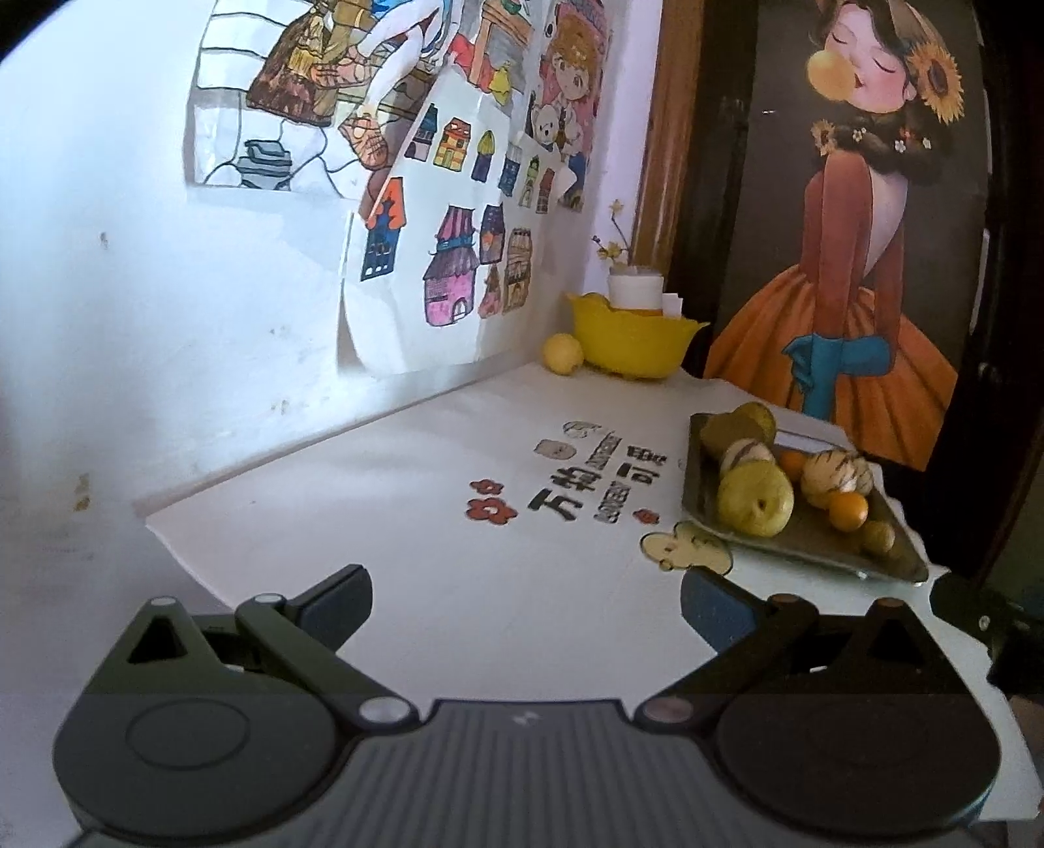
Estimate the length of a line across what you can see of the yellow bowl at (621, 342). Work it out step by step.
Physical span ~ 16.6 cm
Opposite edges: (574, 325), (684, 354)
Apparent span = sqrt((684 - 574)**2 + (354 - 325)**2) = 114 px
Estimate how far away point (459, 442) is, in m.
0.38
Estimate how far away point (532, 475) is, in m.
0.35
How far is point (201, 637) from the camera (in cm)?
6.9
